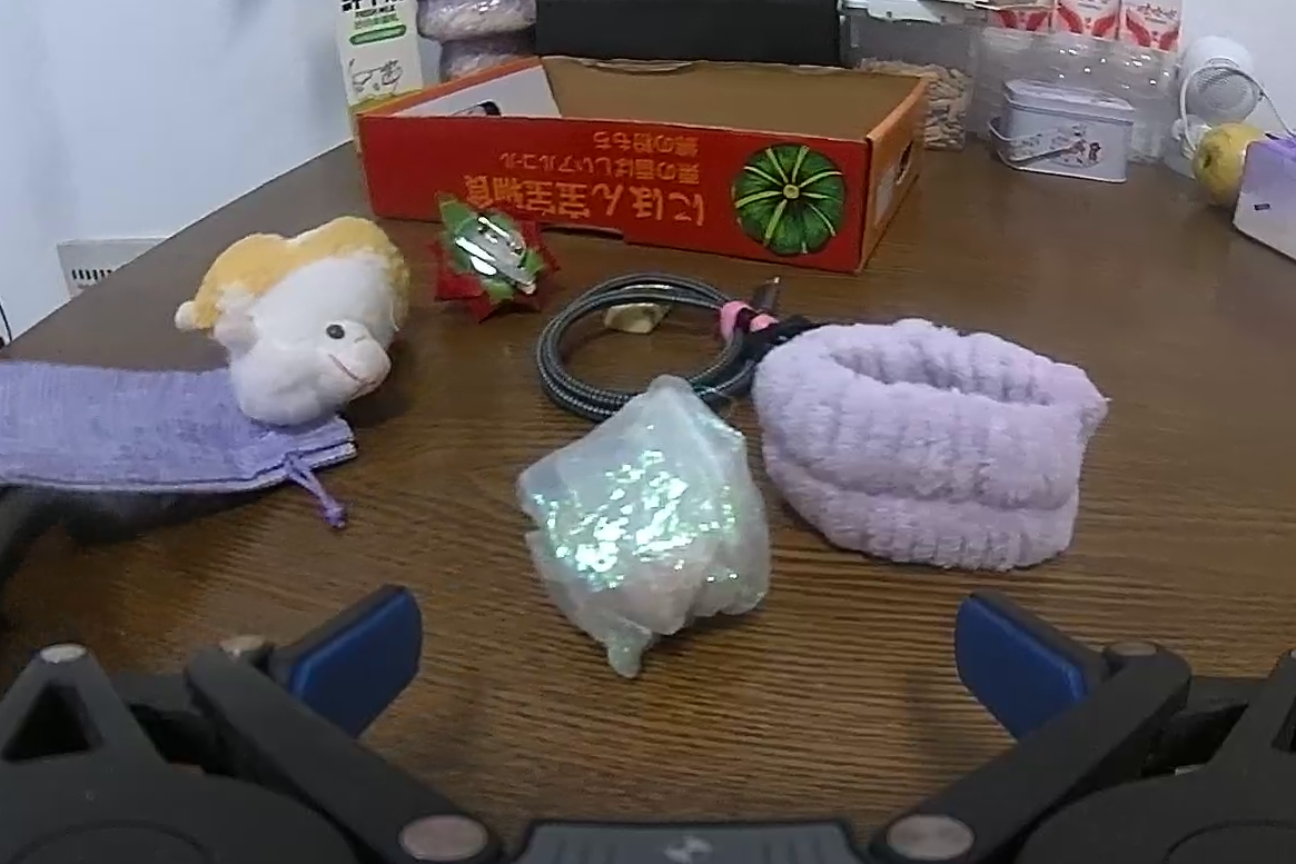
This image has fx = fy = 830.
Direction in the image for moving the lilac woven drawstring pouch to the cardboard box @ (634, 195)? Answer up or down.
Up.
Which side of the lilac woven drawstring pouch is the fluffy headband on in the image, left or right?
Right.
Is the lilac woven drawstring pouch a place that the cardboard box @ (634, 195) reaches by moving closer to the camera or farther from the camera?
Closer.
